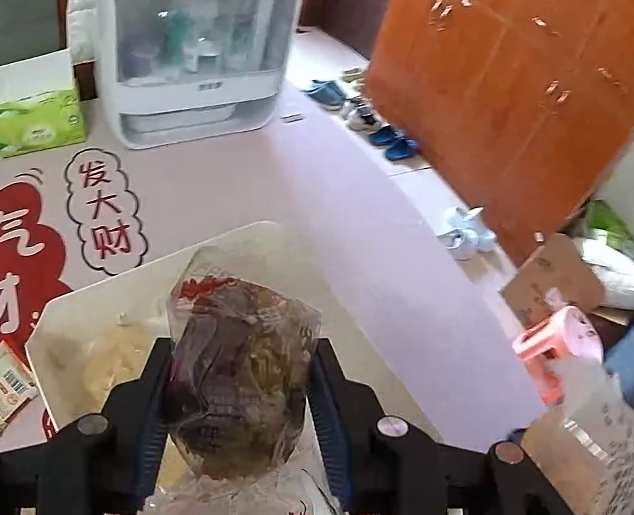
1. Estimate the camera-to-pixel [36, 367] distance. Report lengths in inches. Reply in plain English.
Its depth is about 8.8 inches.
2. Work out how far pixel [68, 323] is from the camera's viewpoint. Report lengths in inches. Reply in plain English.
Close to 10.7 inches.
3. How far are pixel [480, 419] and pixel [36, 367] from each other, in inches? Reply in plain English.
Estimated: 17.2 inches.
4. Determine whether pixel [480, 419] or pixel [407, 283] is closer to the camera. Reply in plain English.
It's pixel [480, 419].
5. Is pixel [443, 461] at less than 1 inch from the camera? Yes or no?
No.
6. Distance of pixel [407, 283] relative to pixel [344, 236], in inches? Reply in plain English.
3.9 inches
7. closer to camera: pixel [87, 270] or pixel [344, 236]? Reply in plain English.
Should be pixel [87, 270].
